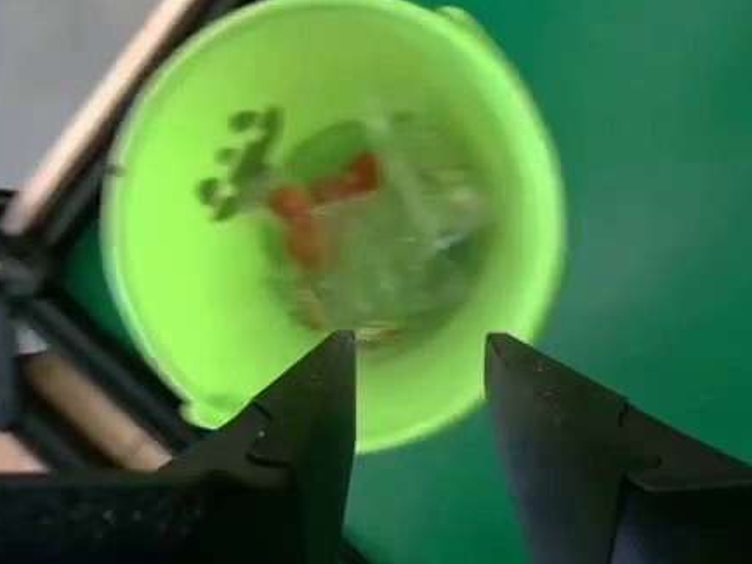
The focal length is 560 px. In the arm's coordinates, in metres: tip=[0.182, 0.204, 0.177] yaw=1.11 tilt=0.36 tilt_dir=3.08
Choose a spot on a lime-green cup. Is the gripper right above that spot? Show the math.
Lime-green cup: pixel (283, 70)
Going straight down, the gripper lands at: (442, 297)
Offset right in the image ≈ -0.060 m
Offset up in the image ≈ 0.091 m
Image right, in the arm's axes = (cos(yaw), sin(yaw)) = (cos(1.11), sin(1.11)) = (0.445, 0.896)
Image up, in the arm's axes = (-sin(yaw), cos(yaw)) = (-0.896, 0.445)
Move = offset right · image right + offset up · image up = -0.060 · (0.445, 0.896) + 0.091 · (-0.896, 0.445) = (-0.108, -0.013) m
Goal = tip + move = (0.182, 0.204) + (-0.108, -0.013) = (0.074, 0.191) m
Distance to move = √((-0.108)² + (-0.013)²) = 0.109 m
Lined up (within 0.02 m)? 0.109 ≥ 0.02, so no
